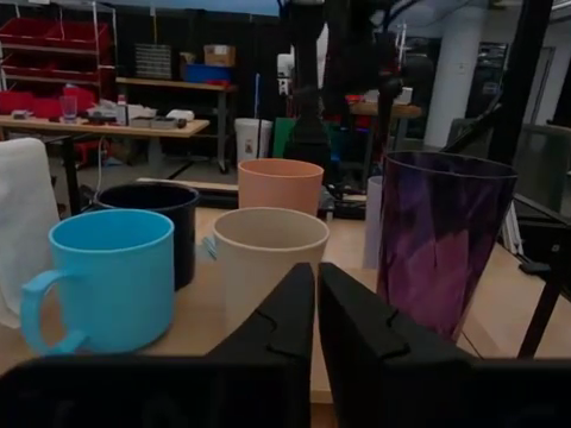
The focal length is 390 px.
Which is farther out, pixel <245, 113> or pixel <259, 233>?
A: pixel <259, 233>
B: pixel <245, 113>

B

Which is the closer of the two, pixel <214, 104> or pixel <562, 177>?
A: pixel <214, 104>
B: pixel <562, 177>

B

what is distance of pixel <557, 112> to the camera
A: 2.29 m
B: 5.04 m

B

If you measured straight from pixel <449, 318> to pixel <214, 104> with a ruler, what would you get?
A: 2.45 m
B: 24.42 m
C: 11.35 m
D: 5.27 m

D

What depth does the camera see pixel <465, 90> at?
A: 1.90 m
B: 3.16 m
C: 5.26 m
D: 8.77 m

C

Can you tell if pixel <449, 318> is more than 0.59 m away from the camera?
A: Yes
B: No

B

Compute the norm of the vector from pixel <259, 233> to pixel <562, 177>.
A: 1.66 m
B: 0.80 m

A

